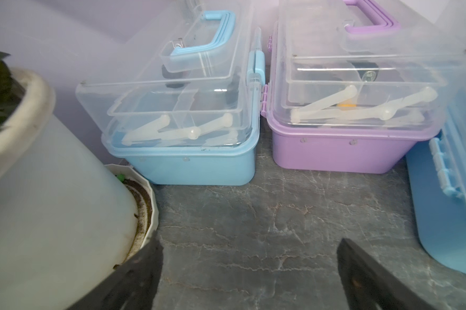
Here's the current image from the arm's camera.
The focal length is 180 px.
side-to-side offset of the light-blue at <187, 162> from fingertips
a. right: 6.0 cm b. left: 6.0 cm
b.
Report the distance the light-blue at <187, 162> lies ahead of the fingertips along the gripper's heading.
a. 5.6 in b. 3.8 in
b.
